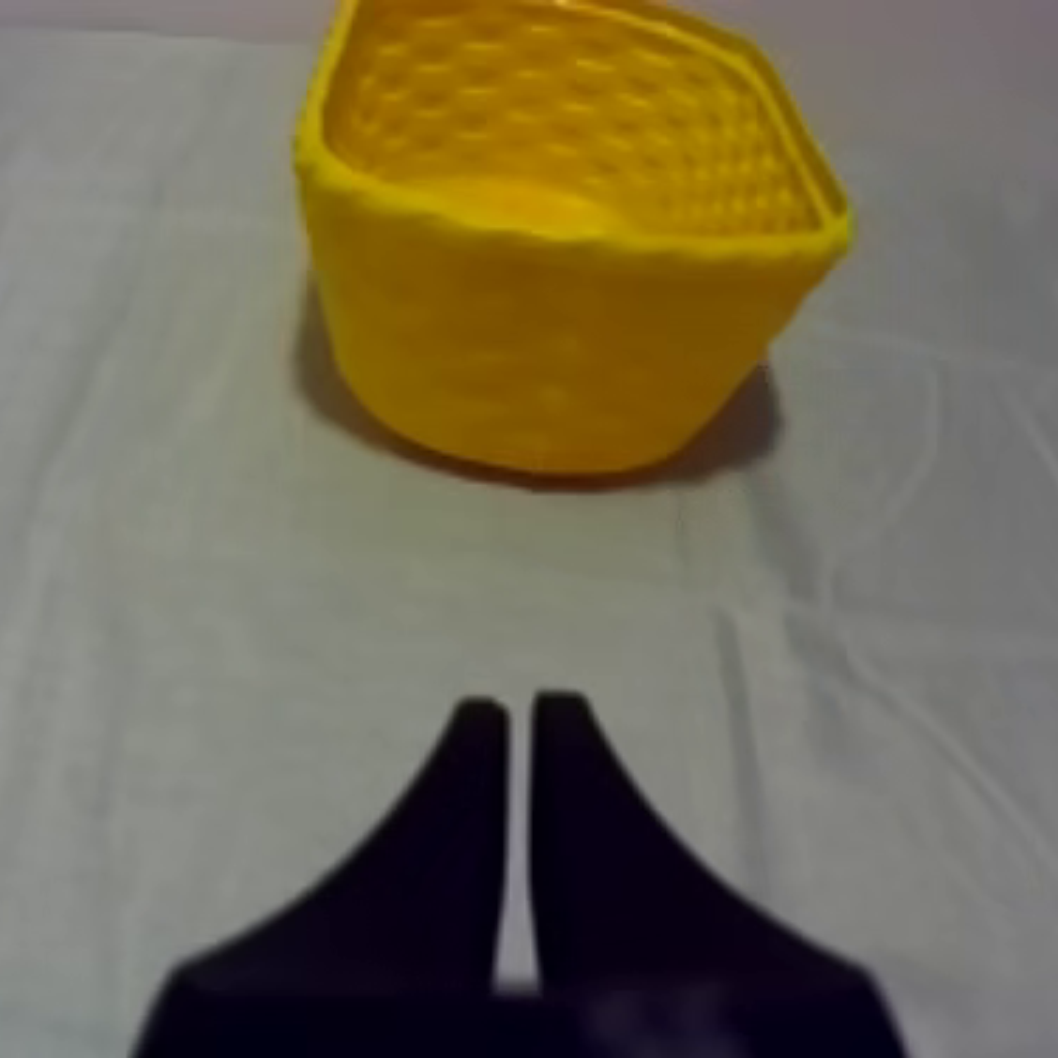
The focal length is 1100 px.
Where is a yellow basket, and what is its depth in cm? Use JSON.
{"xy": [547, 310], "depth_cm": 30.8}
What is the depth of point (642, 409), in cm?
35.2
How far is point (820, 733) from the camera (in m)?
0.328
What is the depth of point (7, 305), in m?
0.382
